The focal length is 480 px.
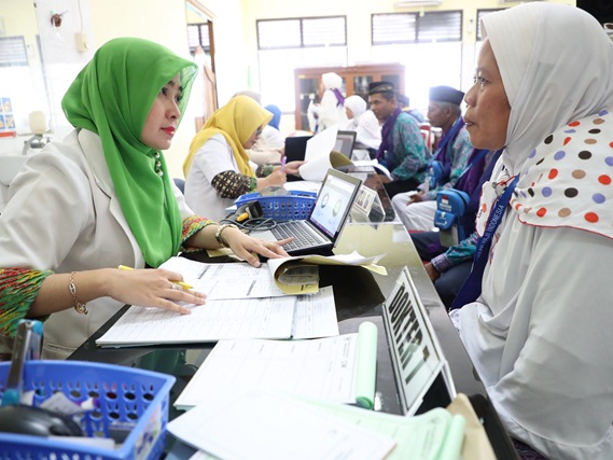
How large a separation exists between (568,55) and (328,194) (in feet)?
2.47

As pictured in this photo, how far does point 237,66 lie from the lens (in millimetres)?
8405

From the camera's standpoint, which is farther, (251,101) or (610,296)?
(251,101)

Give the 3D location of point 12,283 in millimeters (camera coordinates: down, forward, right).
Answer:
(104, 920, -566)

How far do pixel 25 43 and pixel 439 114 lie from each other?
101 inches

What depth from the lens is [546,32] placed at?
3.35 feet

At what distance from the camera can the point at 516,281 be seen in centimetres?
101

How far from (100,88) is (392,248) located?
885 mm

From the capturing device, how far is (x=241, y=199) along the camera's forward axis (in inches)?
72.5

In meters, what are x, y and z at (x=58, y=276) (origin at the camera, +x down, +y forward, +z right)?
(0.09, 0.96, -0.50)

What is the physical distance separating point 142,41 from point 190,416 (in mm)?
1065

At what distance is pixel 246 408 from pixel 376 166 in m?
2.93

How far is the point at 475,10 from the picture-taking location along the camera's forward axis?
28.9 feet

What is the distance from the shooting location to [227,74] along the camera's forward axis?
7.62m

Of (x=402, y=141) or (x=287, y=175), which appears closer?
(x=287, y=175)

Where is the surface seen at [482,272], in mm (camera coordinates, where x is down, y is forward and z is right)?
(106, 1220, 444)

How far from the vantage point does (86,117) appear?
1.27 m

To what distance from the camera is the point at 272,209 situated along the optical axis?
175 centimetres

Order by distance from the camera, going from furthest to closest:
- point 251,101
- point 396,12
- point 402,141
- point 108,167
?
point 396,12 → point 402,141 → point 251,101 → point 108,167

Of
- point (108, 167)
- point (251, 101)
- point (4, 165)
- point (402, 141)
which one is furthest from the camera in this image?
point (402, 141)

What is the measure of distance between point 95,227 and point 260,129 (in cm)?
178

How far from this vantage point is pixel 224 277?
43.1 inches

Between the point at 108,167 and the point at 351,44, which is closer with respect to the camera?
the point at 108,167
